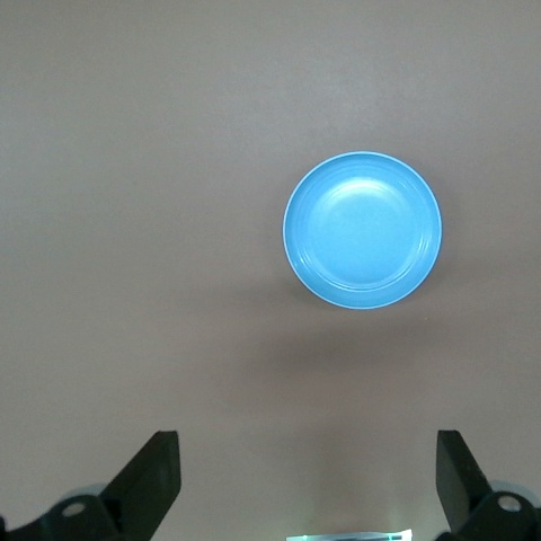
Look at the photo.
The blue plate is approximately 19.7cm in width.
